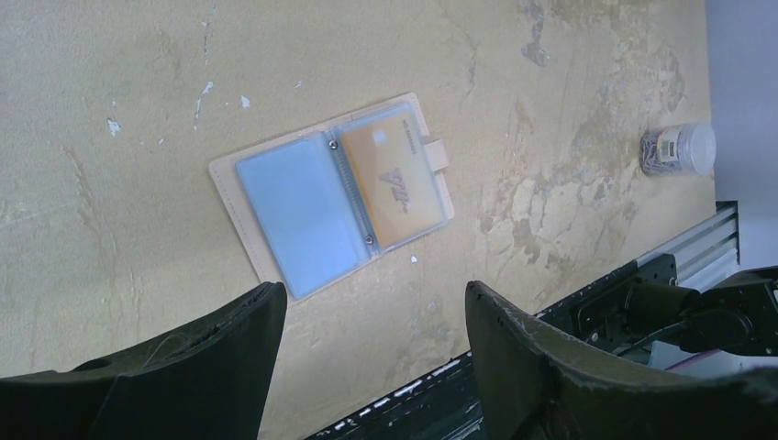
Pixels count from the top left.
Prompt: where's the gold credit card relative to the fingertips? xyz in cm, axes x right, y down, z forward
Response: (-0.1, -8.0, 12.4)

